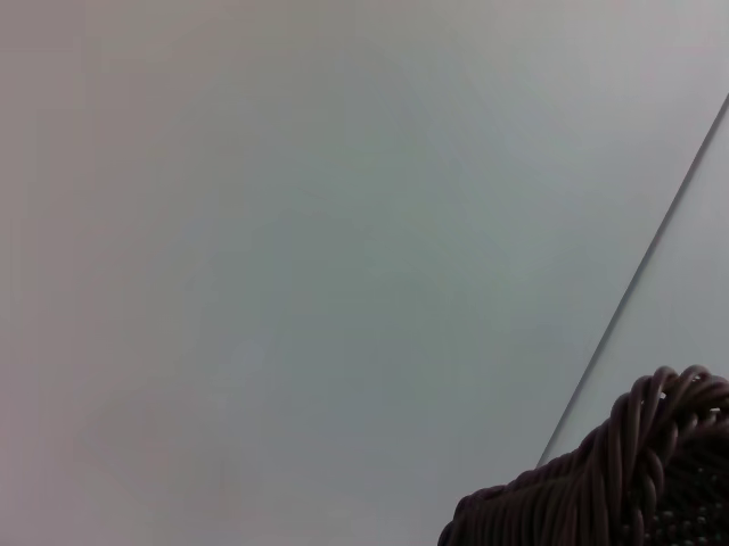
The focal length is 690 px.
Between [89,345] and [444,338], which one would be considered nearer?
[89,345]

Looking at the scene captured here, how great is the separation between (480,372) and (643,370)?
12.8 centimetres

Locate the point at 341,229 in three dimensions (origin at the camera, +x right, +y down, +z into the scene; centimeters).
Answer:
(-0.8, -2.4, 35.8)

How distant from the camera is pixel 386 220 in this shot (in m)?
0.369

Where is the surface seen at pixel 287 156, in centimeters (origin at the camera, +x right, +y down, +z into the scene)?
(-3.4, -5.9, 34.1)

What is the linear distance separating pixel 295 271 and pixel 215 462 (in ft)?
0.338

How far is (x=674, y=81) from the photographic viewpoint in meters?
0.442

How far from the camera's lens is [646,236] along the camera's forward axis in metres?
0.448

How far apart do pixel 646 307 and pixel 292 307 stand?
0.801ft

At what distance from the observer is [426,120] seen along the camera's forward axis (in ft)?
1.218

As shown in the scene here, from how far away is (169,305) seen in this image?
32.6cm

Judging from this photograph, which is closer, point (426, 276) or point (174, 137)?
point (174, 137)

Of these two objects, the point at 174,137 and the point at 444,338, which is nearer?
the point at 174,137

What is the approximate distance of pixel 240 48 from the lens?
12.84 inches

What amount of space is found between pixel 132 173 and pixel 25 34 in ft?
0.227

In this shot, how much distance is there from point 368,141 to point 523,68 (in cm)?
10.5

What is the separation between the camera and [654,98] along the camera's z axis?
0.437m

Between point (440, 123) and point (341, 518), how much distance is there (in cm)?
22.2

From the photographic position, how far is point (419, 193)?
14.77 inches

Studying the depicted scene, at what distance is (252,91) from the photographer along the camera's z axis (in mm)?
330

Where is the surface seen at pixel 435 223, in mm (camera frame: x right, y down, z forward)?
(43, -29, 382)
